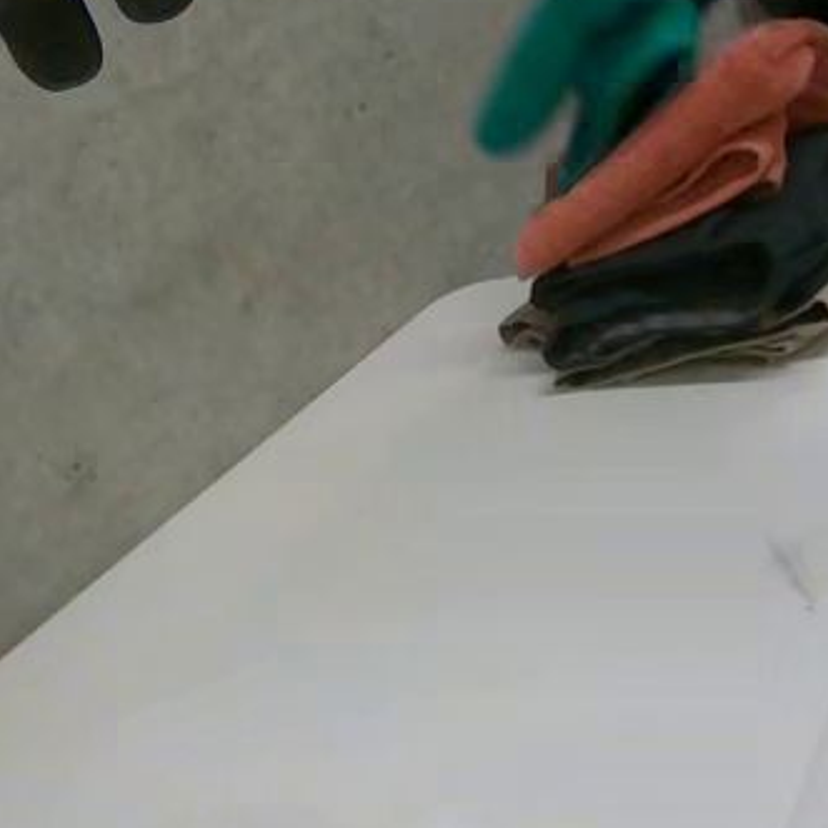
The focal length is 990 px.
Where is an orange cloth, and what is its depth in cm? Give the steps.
Location: (714, 146)
Opposite edges: (647, 120), (722, 207)
Apparent size = sqrt((722 - 647)^2 + (207 - 120)^2) = 115 px
True size: about 6.7 cm
Depth = focal length * true size / apparent size = 990 * 6.7 / 115 = 57.7 cm
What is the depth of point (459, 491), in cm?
59.9
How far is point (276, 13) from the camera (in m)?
0.910
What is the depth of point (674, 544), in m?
0.462
